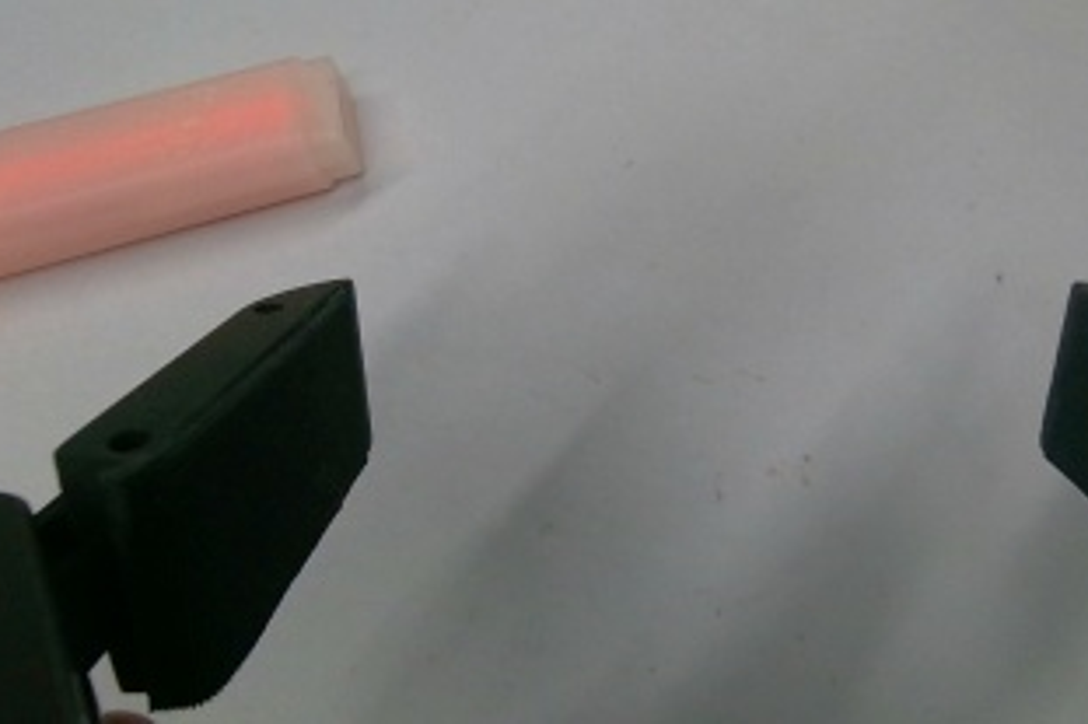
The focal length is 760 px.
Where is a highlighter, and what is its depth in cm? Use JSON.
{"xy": [120, 176], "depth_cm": 13.7}
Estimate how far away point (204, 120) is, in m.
0.14
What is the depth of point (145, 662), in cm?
6.3
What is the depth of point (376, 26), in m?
0.17
